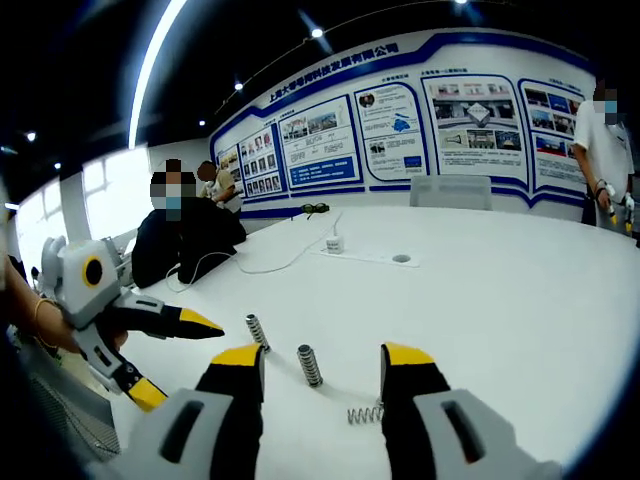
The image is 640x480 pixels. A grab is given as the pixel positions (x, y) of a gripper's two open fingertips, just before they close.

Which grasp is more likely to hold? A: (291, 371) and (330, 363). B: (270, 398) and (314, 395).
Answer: A

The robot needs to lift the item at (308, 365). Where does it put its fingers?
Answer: [[300, 388], [319, 350]]

